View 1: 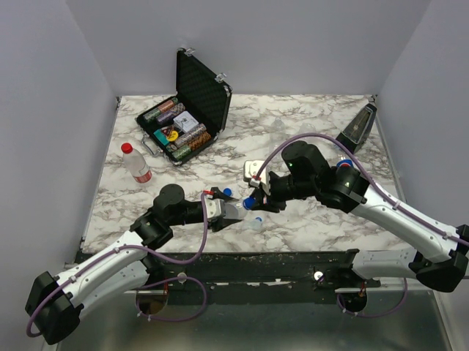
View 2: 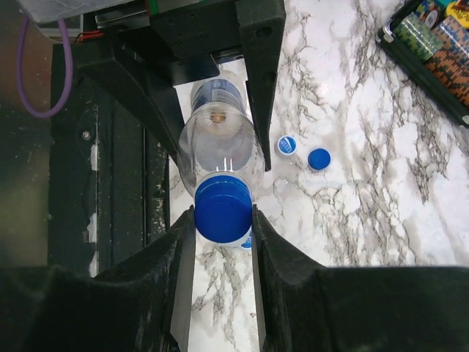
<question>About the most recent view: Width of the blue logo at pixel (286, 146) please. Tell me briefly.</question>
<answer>Maybe 0.027 meters.</answer>
